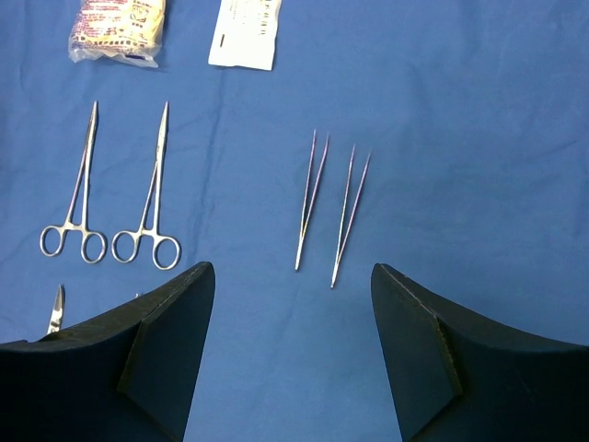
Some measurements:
Question: Is the point at <22, 210> nearer to the camera than the point at <408, 360>, or the other way round?
Answer: The point at <408, 360>

Question: Is the point at <313, 52> nearer to the camera than the point at <553, 239>, or the other way round?
Answer: The point at <553, 239>

Question: Is the point at <77, 280> nearer to the camera than the point at <99, 365>, or the other way round?
Answer: The point at <99, 365>

